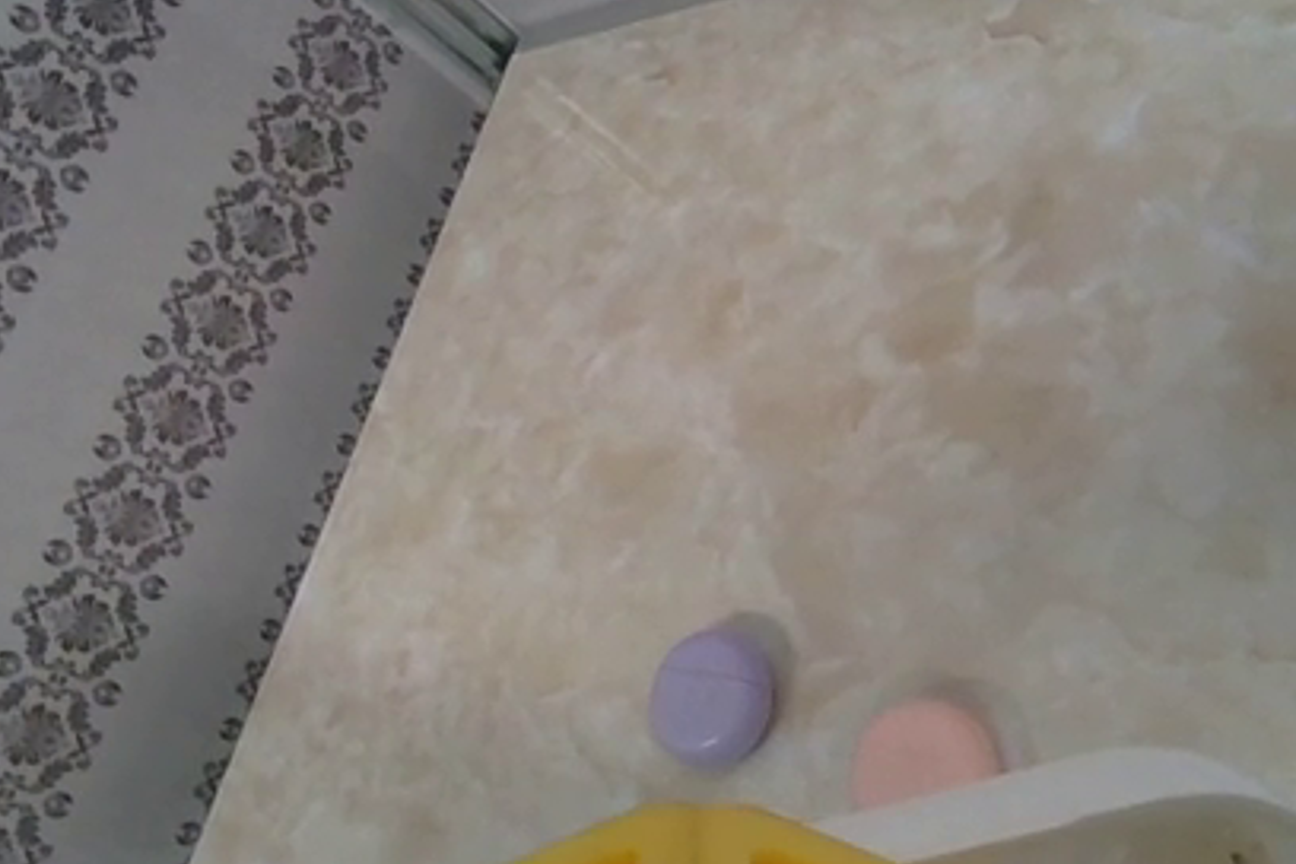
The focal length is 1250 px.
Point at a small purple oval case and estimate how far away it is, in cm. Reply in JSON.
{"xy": [716, 684], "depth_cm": 44.9}
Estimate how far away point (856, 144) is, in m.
0.550
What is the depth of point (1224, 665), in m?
0.360
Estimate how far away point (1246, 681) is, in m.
0.354
